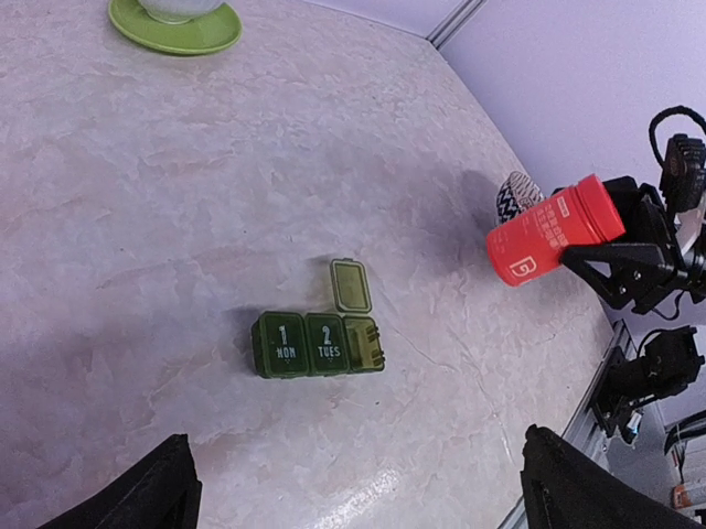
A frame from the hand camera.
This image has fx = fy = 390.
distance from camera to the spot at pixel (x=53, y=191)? 200 mm from the camera.
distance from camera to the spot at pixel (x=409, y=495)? 246 mm from the camera.
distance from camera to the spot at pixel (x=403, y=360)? 299 mm from the camera.
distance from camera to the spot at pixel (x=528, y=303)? 451 mm from the camera.
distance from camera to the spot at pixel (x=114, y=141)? 241 mm from the camera.
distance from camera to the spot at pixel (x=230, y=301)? 244 mm from the camera.
